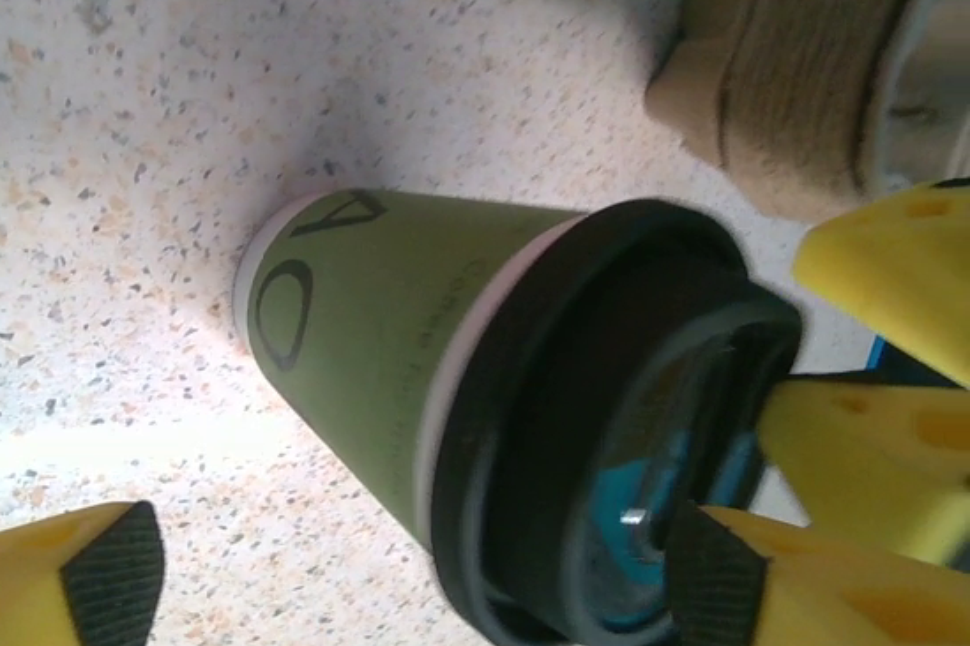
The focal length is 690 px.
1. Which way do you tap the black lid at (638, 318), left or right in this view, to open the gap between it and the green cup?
right
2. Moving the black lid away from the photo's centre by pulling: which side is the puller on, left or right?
right
